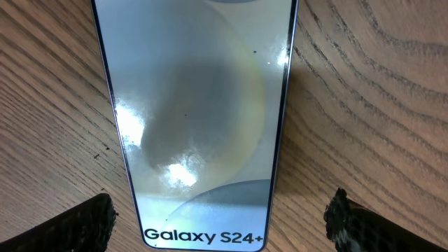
### What's the distance between the gripper's fingertips and the phone in millimetres?
64

